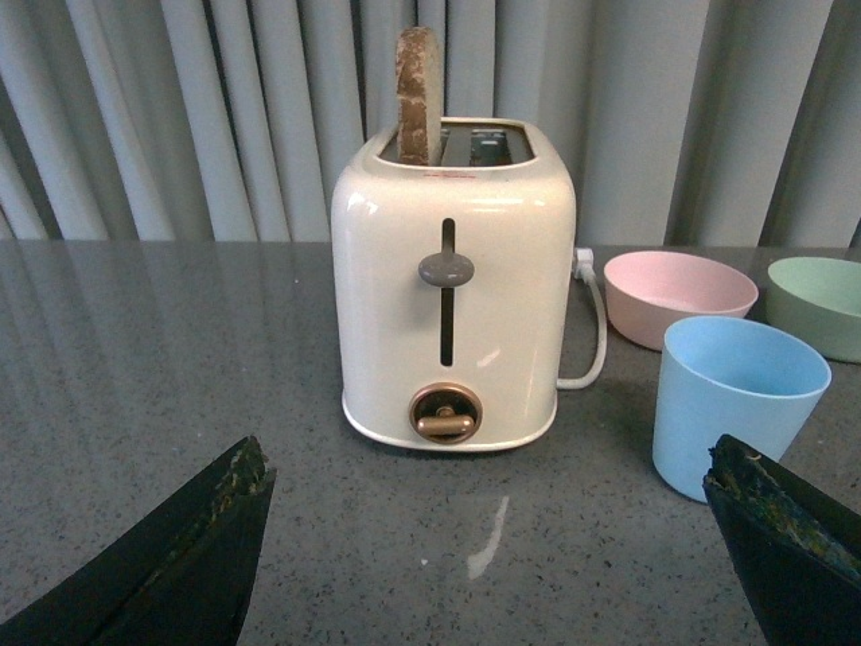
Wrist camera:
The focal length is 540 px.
If the toaster were slid straight toward the cup, would it move right or left across the image? Return JSON. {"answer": "right"}
When pixel columns are numbered from the right, which object has the smaller column index, the toaster or the cup? Return JSON. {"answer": "the cup"}
Going from the bottom of the image toward the top, which do you get to later: the toaster or the cup? Return JSON. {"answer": "the toaster"}
